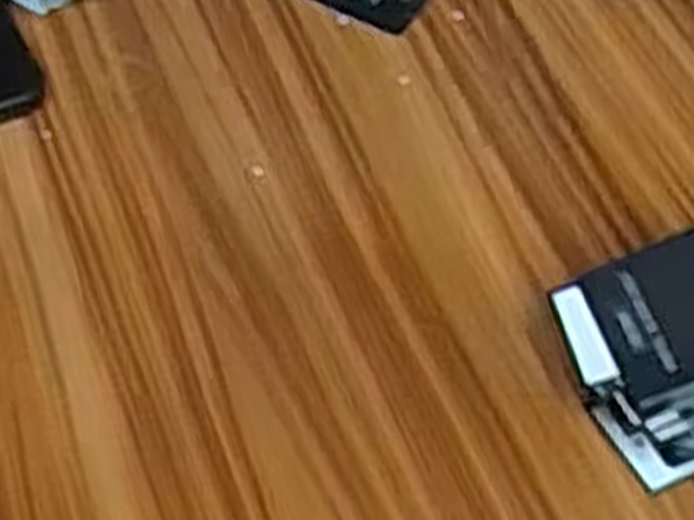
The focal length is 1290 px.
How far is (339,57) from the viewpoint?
21.77 inches

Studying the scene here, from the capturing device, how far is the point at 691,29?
0.574 meters

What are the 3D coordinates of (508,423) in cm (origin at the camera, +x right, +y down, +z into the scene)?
(5.5, 5.8, 47.4)

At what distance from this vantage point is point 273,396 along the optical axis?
0.459 m

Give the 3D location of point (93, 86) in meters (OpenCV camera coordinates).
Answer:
(-0.105, -0.072, 0.521)

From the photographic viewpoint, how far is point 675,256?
0.442 m

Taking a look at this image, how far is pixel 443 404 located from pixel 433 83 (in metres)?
0.149

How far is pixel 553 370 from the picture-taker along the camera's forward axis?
477 mm

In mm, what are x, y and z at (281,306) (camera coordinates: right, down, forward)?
(-25, 17, 482)

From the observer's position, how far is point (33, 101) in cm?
51.4

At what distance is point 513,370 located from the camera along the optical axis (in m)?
0.483

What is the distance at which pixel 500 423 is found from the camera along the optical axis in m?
0.475

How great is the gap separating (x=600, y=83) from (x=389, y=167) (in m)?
0.107

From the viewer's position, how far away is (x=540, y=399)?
0.475 metres
